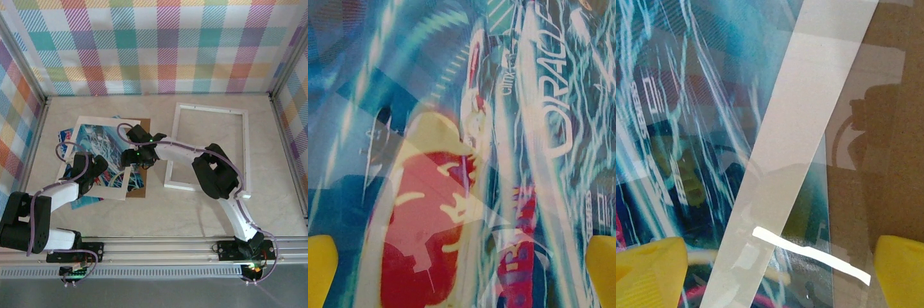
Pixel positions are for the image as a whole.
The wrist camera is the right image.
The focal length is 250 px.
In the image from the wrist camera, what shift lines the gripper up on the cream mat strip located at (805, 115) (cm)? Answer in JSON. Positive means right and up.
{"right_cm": 1.0, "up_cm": 4.3}
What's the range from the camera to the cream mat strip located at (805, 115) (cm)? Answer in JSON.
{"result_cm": 9.7}
